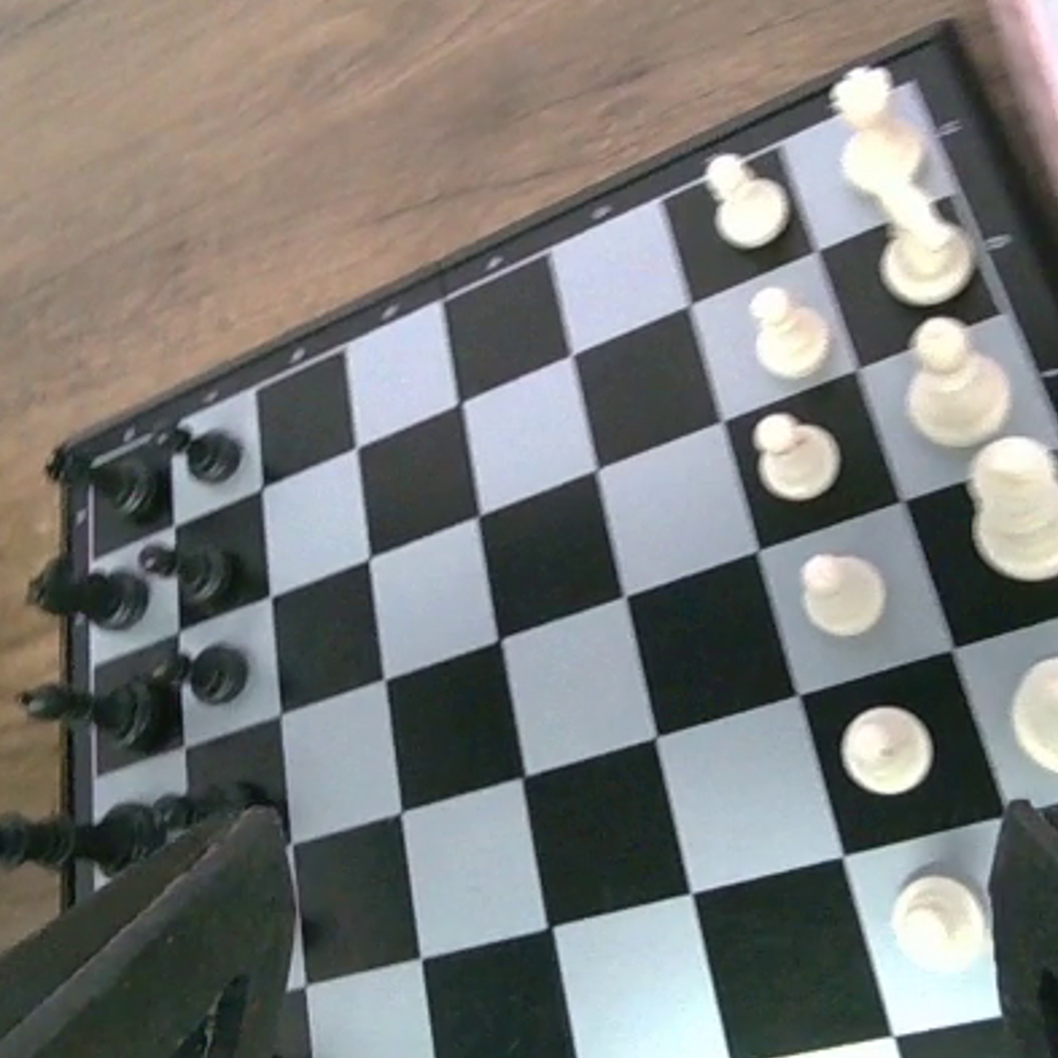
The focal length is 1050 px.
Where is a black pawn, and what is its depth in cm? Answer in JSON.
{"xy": [211, 456], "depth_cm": 28.7}
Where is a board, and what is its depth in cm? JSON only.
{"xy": [539, 714], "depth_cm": 23.2}
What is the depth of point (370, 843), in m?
0.240
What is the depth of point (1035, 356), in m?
0.211
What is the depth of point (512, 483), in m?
0.253
